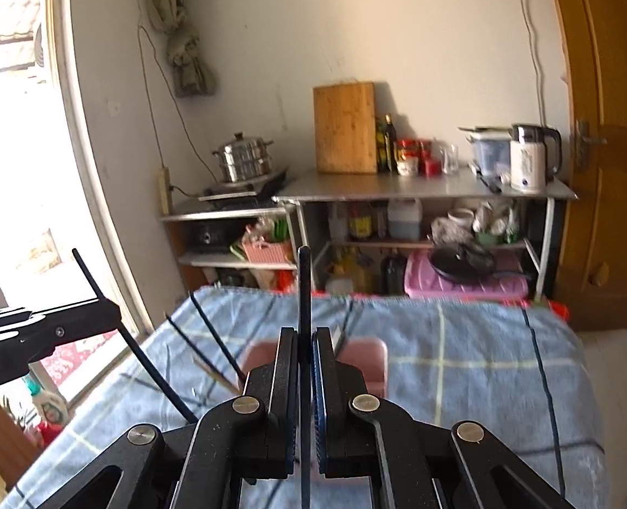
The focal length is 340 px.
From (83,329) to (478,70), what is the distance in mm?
1676

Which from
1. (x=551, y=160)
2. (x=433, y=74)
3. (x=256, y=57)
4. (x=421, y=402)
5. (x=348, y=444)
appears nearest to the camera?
(x=348, y=444)

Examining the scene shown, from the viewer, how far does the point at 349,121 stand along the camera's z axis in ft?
4.98

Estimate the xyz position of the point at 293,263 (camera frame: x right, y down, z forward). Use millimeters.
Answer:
(-86, 38, 1471)

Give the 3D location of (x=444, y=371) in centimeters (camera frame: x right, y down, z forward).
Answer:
(19.3, 17.1, 44.5)

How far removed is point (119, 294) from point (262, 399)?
1.70m

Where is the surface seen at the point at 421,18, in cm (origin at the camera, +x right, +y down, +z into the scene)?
(51.7, -110.0, 122.6)

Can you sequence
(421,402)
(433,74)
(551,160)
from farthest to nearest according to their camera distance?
(433,74) → (551,160) → (421,402)

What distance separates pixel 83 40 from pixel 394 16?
144.1cm

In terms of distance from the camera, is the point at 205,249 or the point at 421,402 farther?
the point at 205,249

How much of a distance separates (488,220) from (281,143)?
113.0cm

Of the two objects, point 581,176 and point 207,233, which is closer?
point 581,176

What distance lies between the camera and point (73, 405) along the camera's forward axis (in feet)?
3.54

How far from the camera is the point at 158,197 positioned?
1.55 m

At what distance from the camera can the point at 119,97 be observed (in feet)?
4.11

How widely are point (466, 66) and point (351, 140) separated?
0.68m

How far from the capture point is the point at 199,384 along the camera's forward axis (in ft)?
1.60

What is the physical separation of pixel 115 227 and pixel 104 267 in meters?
0.25

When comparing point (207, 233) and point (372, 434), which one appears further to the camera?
point (207, 233)

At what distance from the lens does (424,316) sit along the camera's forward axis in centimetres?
56.4

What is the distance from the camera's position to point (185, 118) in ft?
5.49

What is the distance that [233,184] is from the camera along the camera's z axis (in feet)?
4.90

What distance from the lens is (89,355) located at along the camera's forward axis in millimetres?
1552
